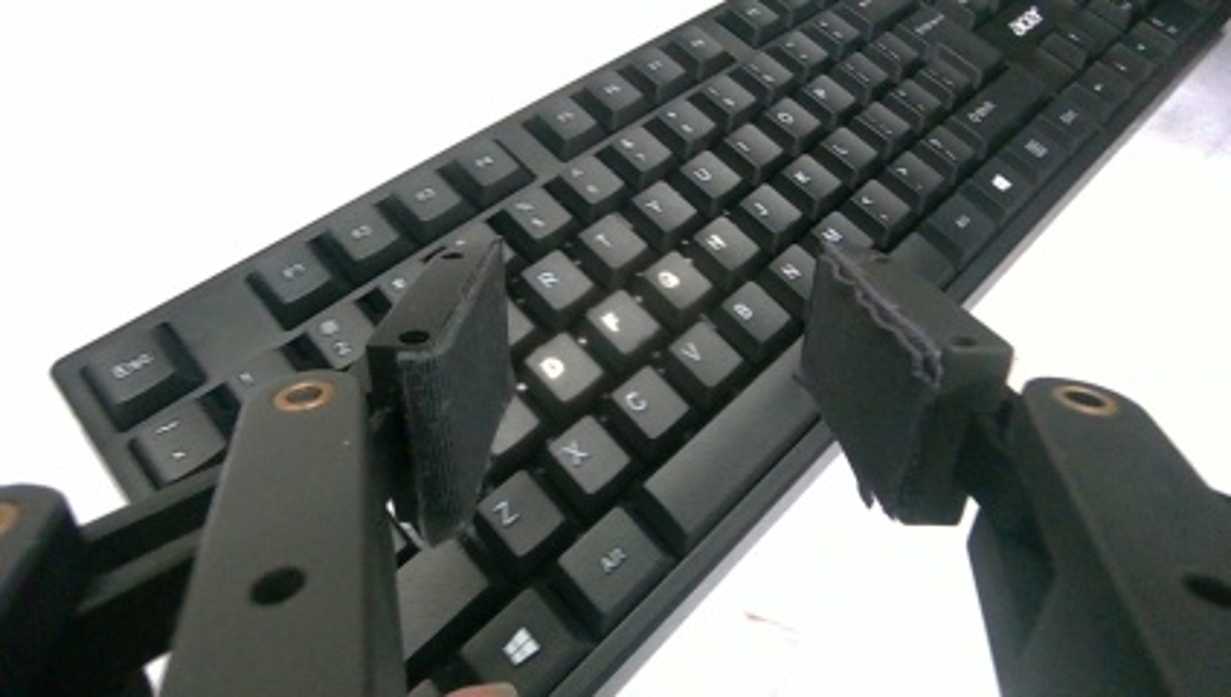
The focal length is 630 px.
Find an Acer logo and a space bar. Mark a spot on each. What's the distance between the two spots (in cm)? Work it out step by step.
Acer logo: at (1023, 27), depth ≈ 23.6 cm
Space bar: at (715, 469), depth ≈ 13.9 cm
Offset in the image plane ≈ 19.9 cm
Depth offset = 23.6 − 13.9 = 9.7 cm
Straight-line distance = √(offset in the image plane² + depth offset²) = √(19.9² + 9.7²) = 22.1 cm
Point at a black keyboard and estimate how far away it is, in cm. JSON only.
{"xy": [889, 123], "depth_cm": 19.5}
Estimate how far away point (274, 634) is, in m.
0.049
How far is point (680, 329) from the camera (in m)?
0.157
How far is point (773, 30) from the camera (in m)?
0.213
